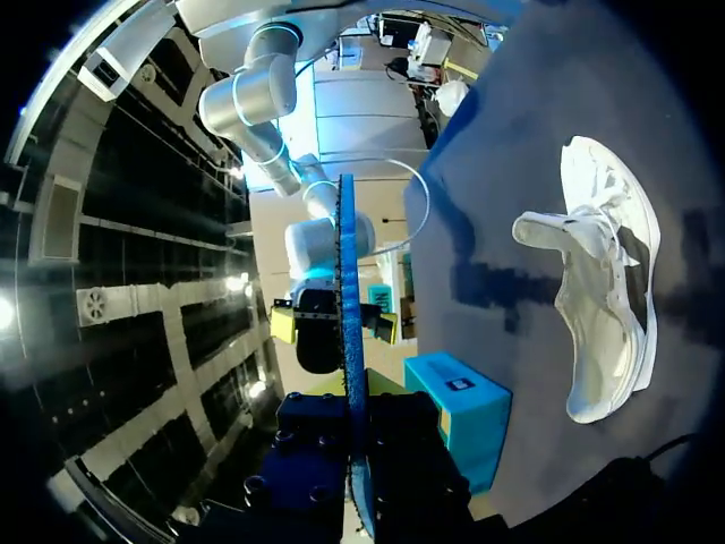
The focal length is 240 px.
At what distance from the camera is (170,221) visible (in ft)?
12.100

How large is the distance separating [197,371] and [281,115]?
566.0 cm

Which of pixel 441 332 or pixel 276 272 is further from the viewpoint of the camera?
pixel 276 272

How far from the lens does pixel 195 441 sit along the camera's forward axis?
338.2 centimetres

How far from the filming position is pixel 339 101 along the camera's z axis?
206.6 centimetres

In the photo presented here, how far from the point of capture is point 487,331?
0.466 m

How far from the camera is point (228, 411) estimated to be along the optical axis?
480.6cm

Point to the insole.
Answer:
(348, 329)

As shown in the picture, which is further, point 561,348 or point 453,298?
point 453,298

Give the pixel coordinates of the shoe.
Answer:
(605, 295)

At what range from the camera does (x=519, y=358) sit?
1.149ft

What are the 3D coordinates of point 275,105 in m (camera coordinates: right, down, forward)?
(-0.147, -0.299, 0.320)

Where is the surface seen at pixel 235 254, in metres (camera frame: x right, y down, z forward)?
(-3.497, -0.651, 6.026)

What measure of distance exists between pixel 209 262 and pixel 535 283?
241.36 inches

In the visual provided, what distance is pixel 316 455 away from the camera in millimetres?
61

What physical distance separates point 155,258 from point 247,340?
3.796 meters

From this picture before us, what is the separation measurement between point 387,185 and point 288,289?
55.07 inches

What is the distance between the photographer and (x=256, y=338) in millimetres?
6671

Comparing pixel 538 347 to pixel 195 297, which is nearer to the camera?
pixel 538 347
